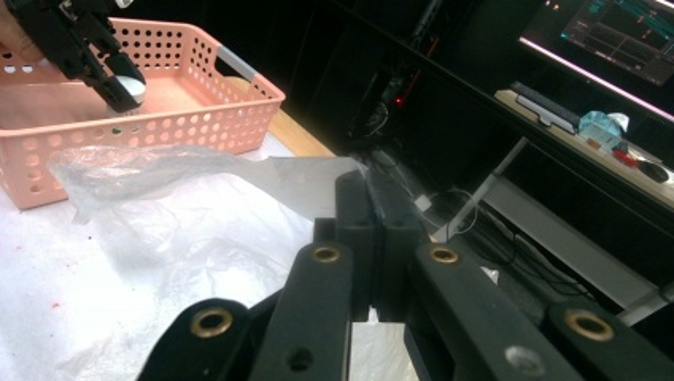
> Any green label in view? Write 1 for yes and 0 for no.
0
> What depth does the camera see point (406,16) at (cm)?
The range from the camera to point (406,16) is 180.5 centimetres.
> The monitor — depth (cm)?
The distance from the camera to the monitor is 118.9 centimetres.
